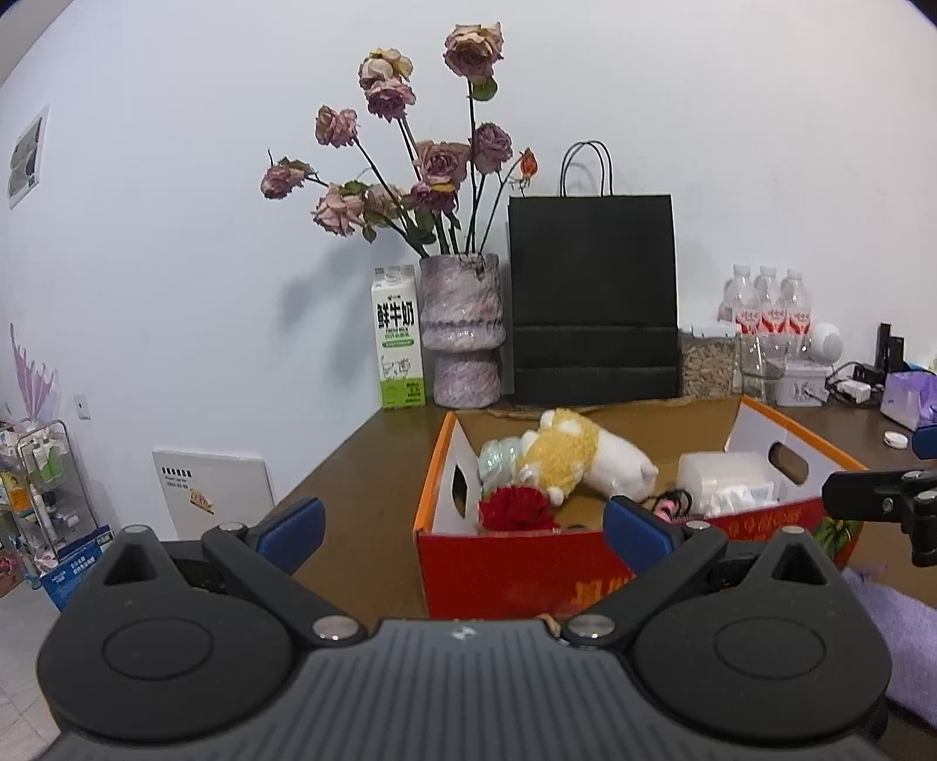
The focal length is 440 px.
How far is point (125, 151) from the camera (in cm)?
79.6
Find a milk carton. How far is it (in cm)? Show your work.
Position in the image: (395, 312)
Endpoints: (391, 266), (403, 407)
Apparent size = √((403 − 391)² + (407 − 266)²) = 142 px
Actual size ≈ 23.6 cm
Distance = focal length × actual size ÷ apparent size = 440 × 23.6 ÷ 142 = 73.1 cm
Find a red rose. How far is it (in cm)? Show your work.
Position in the image: (512, 508)
Endpoints: (479, 509), (550, 507)
Apparent size = √((550 − 479)² + (509 − 507)²) = 71 px
Actual size ≈ 5.3 cm
Distance = focal length × actual size ÷ apparent size = 440 × 5.3 ÷ 71 = 32.8 cm
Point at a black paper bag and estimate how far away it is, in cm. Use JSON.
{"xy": [593, 265], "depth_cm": 61.6}
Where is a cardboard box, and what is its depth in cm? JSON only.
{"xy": [522, 574], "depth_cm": 22.9}
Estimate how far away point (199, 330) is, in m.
0.885
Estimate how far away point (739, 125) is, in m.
0.585
